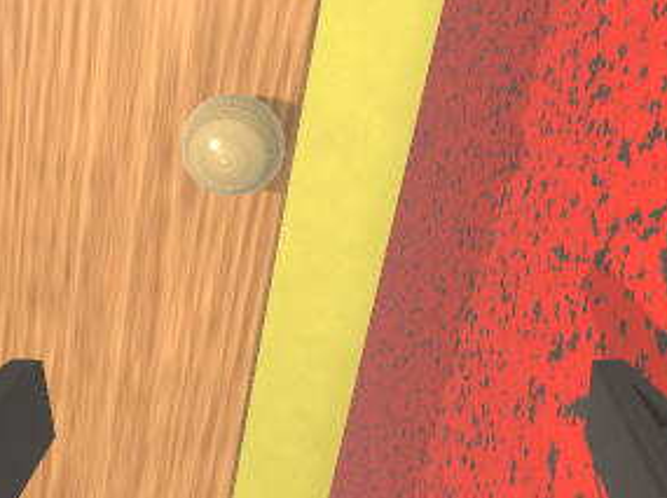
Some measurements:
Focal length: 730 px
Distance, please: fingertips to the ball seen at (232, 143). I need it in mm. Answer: Around 166 millimetres, I'd say.
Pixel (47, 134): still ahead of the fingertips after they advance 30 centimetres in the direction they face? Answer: No
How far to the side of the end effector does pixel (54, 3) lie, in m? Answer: About 0.124 metres to the left.
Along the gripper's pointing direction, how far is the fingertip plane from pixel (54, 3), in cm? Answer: Around 19.9 centimetres forward.
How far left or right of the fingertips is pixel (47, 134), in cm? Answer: Approximately 13.5 centimetres to the left.
